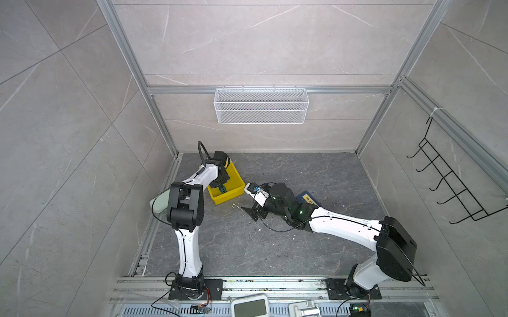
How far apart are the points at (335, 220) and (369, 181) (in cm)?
77.2
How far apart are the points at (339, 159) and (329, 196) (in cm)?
29.9
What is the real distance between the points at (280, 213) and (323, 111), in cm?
67.5
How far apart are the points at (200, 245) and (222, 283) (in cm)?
18.7
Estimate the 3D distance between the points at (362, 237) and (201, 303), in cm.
63.2
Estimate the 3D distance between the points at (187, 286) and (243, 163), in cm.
70.0
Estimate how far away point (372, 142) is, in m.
1.165
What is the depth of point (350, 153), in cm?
125.5
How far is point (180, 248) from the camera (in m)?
0.605
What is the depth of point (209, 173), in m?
0.691
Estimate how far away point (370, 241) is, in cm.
45.7
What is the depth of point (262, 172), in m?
1.132
